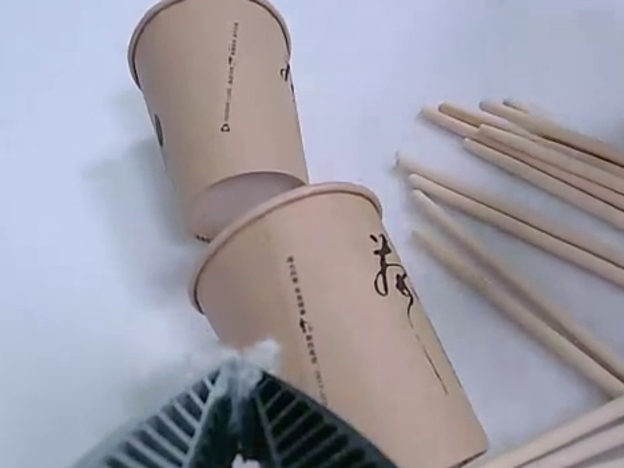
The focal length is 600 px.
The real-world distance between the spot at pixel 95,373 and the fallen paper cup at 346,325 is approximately 0.121 m.
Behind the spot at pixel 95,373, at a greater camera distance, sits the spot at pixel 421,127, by 0.053 m.
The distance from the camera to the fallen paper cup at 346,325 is 0.163 m.
